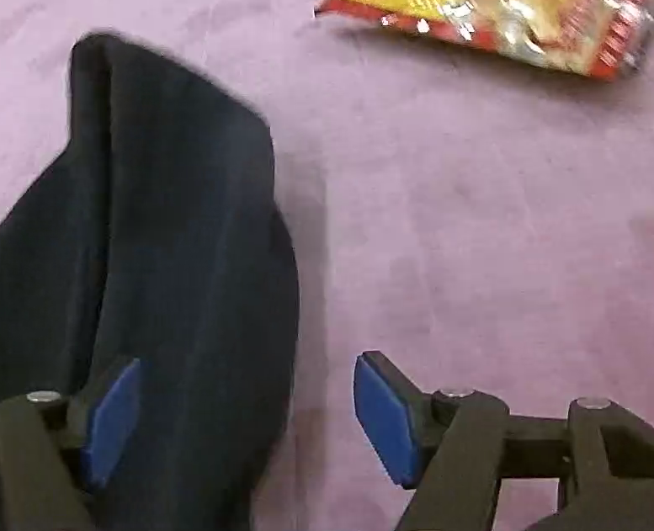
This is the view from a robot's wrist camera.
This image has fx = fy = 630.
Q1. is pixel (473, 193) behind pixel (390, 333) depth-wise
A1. Yep.

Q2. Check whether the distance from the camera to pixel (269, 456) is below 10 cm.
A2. Nope.

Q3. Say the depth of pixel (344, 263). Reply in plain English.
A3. Somewhere near 31.8 cm.

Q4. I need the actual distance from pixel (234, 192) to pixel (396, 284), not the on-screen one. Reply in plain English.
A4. Best guess: 9.2 cm.

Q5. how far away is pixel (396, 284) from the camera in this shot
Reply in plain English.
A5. I'd say 30.4 cm.

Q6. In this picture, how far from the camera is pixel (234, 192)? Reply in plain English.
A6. It's roughly 30.4 cm from the lens.

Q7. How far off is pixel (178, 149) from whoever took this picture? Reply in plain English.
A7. 32.0 cm or so.

